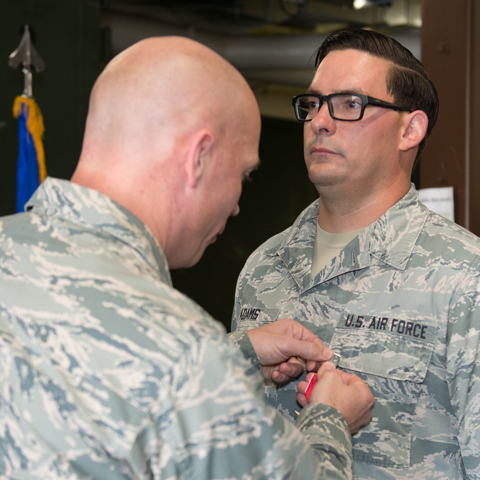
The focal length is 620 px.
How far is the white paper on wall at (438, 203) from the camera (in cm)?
220.3
